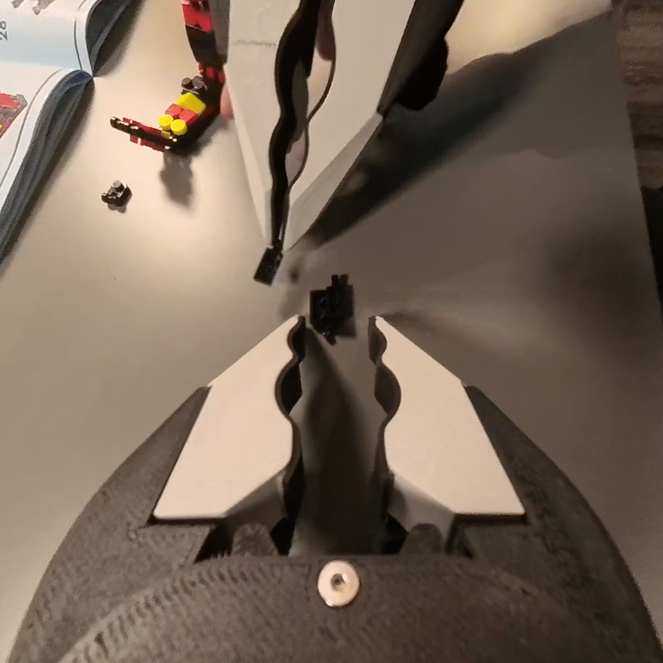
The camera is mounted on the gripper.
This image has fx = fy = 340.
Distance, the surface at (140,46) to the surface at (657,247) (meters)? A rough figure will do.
Estimated: 0.39 m.

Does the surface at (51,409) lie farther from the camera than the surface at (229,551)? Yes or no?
yes

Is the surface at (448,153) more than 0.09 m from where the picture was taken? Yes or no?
yes

